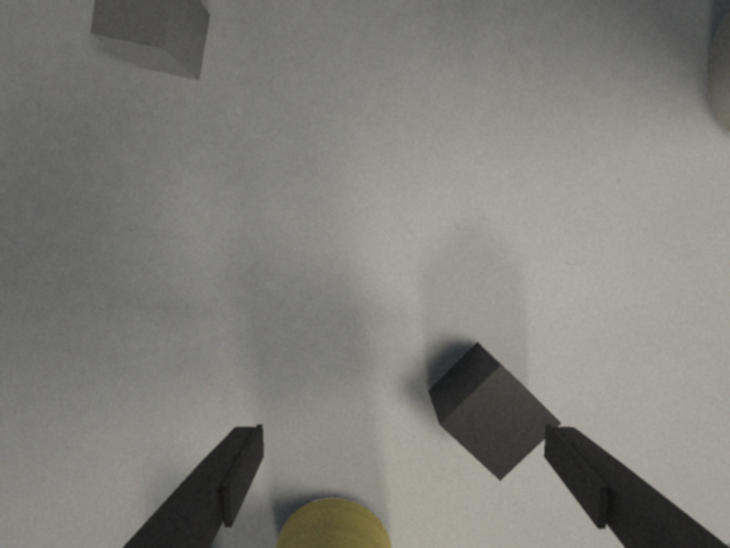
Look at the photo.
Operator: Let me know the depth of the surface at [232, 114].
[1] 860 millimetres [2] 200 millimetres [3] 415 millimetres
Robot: 2
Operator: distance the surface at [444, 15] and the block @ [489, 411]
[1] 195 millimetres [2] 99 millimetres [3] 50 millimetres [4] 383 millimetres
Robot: 1
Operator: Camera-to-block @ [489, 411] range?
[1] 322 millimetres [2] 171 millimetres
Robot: 2
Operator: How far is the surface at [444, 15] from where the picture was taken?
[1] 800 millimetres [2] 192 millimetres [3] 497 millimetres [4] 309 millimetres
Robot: 2
